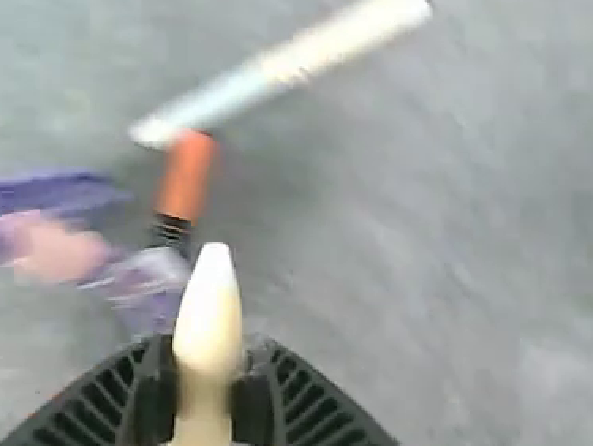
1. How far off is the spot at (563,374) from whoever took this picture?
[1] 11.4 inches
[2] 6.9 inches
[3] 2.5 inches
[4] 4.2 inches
1
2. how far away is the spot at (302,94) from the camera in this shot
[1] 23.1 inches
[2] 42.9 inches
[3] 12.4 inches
3
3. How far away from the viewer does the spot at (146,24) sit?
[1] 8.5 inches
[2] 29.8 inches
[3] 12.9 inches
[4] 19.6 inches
3
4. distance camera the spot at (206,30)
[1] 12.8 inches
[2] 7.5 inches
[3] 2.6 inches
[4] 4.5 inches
1
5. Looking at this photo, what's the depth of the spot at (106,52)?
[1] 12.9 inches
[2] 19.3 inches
1
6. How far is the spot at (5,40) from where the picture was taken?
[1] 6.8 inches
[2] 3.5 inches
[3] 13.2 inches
3
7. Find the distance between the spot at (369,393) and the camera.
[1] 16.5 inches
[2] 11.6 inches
2
